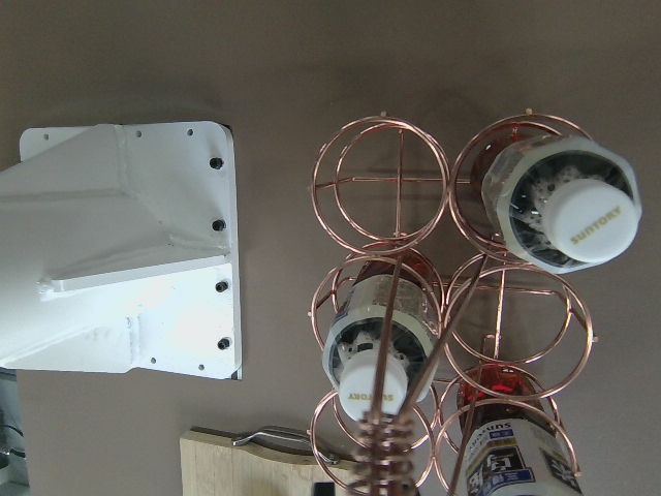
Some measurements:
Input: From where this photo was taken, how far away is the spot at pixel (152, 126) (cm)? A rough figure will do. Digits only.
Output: 48
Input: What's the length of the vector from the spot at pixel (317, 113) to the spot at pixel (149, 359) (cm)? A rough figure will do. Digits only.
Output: 32
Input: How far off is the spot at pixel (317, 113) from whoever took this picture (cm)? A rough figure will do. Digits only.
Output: 44
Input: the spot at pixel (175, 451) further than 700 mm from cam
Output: No.
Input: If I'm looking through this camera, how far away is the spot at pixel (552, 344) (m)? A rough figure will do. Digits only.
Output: 0.41
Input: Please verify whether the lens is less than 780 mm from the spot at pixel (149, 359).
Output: Yes.
